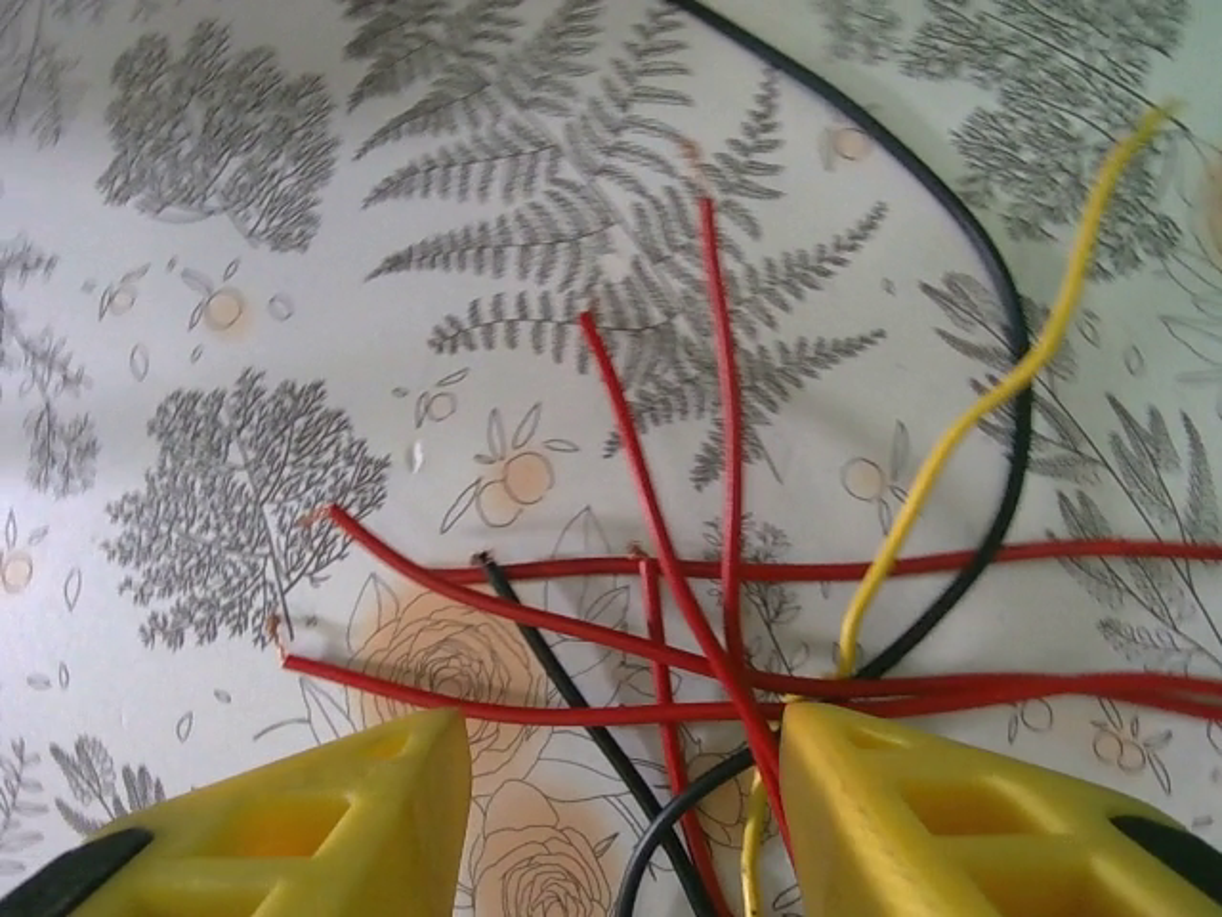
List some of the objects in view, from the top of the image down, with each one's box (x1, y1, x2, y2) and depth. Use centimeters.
black wire: [477, 554, 716, 917]; 13.2 cm
red wire: [638, 558, 733, 917]; 13.7 cm
red wire: [283, 655, 1222, 728]; 12.9 cm

